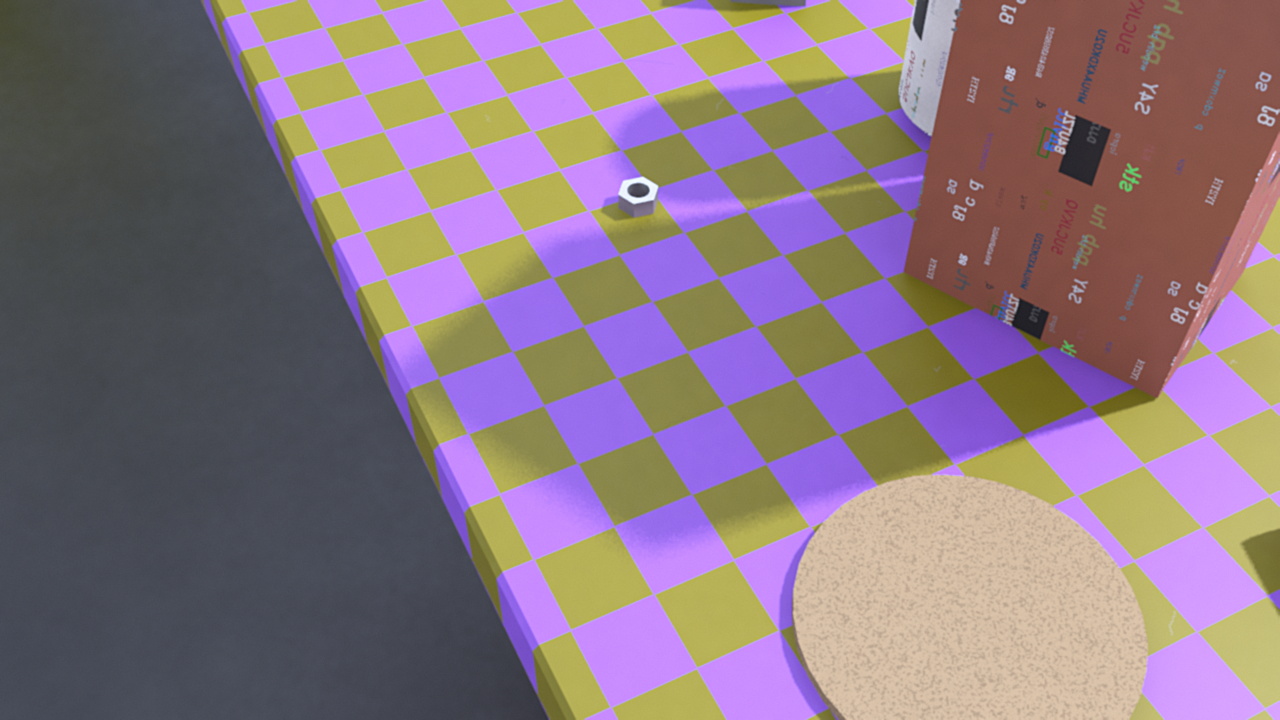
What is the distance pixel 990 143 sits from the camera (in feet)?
1.281

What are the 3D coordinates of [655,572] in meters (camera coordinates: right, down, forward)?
(0.004, 0.060, 0.368)

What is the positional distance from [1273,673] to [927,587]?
92 mm

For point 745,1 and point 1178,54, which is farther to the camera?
point 745,1

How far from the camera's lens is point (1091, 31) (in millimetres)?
347

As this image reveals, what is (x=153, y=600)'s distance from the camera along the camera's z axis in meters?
1.184

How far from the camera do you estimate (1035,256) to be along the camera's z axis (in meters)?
0.406

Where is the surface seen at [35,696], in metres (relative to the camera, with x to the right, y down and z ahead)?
(-0.518, 0.288, 1.120)

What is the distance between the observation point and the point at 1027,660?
34.5 cm

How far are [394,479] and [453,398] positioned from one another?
88.8cm

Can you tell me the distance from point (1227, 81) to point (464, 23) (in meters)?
0.317

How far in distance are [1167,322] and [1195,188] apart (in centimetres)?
4.9

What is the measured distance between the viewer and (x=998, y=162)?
393 mm

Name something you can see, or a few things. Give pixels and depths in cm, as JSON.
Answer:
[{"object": "nut", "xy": [638, 190], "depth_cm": 47.1}]

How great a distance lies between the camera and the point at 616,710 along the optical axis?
0.340m

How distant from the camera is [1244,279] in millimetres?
445

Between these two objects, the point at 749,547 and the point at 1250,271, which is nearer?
the point at 749,547

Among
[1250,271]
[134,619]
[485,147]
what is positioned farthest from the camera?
[134,619]
